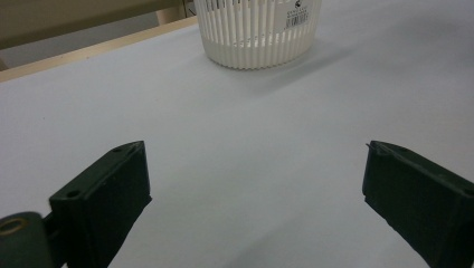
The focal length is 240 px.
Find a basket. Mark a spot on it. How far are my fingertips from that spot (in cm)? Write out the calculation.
Where the fingertips would meet: pixel (257, 150), depth ≈ 11.4 cm
Basket: pixel (257, 34), depth ≈ 26.3 cm
Ahead = object depth − fingertip depth = 26.3 − 11.4 = 14.9 cm
Right of the fingertips ≈ 1.3 cm
Down from the fingertips ≈ -11.6 cm
Total distance = √(ahead² + right² + down²) = √(14.9² + 1.3² + (-11.6)²) = 18.9 cm
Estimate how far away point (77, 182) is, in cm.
6.5
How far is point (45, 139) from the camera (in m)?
0.228
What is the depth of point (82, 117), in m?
0.249
